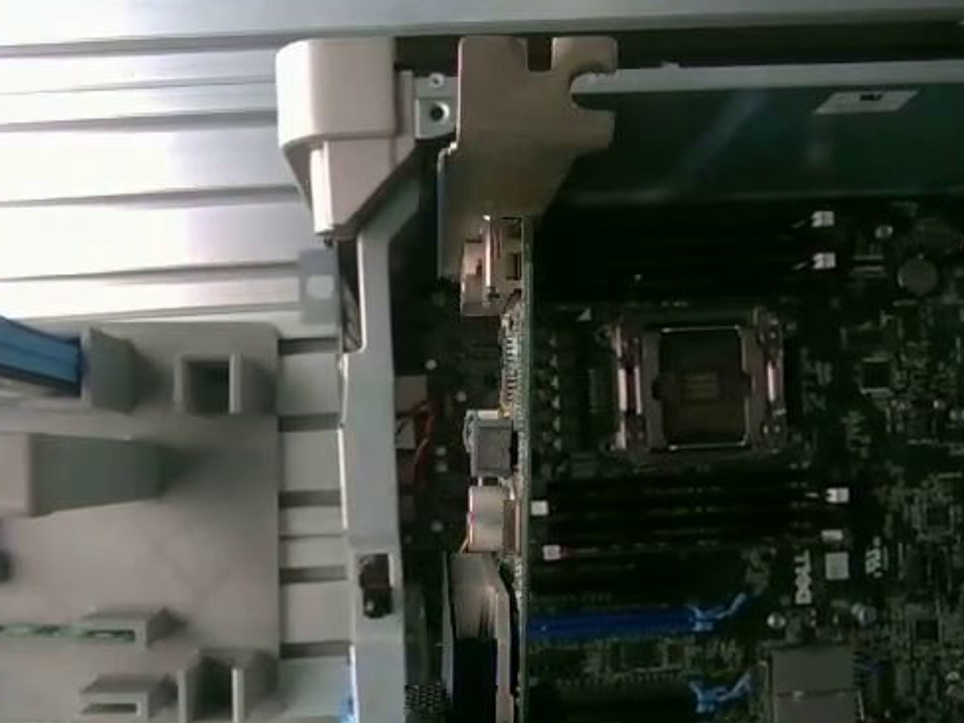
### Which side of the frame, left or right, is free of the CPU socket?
Left

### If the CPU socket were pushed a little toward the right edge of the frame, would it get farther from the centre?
Yes

